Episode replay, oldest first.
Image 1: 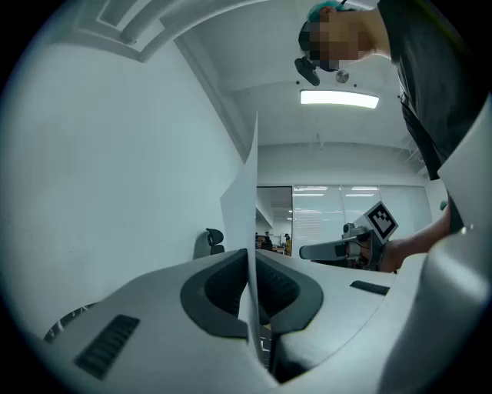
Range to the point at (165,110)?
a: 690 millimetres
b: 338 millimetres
a
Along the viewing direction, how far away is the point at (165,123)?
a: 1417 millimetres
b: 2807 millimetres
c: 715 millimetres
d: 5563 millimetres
c
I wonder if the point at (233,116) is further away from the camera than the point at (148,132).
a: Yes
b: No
a
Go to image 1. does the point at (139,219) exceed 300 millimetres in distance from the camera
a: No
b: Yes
b
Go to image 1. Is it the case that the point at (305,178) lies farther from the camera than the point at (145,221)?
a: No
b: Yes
b
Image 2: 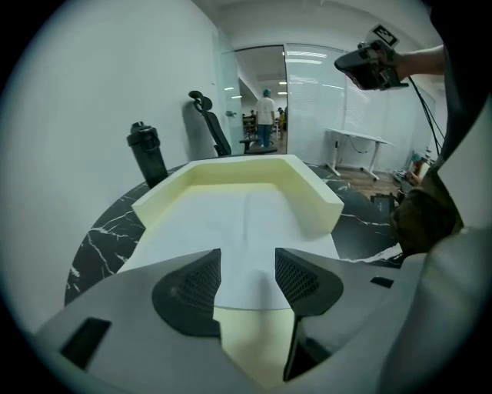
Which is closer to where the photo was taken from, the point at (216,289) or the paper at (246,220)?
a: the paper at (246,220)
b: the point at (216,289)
b
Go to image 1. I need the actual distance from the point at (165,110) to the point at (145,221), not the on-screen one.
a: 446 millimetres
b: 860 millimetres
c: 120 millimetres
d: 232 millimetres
b
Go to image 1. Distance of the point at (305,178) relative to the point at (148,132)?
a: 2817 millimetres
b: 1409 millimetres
a
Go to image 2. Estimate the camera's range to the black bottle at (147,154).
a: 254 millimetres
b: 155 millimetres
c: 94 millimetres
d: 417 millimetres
a
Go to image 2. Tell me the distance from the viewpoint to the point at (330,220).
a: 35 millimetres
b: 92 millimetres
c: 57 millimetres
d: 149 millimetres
d
